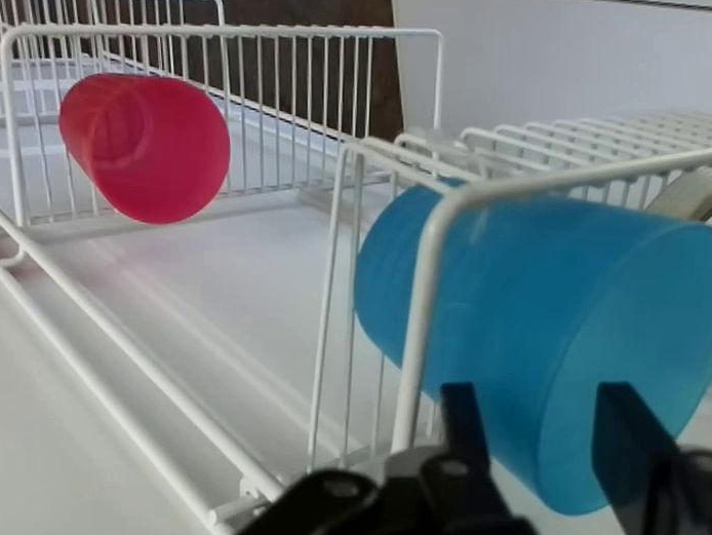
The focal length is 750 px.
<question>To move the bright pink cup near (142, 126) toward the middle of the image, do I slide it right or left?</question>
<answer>right</answer>
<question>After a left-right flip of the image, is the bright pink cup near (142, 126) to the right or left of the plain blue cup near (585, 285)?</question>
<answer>right</answer>
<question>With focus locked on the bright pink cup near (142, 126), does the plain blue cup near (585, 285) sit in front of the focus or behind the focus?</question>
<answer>in front of the focus</answer>
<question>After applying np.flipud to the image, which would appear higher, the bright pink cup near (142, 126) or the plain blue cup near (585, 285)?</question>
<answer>the plain blue cup</answer>
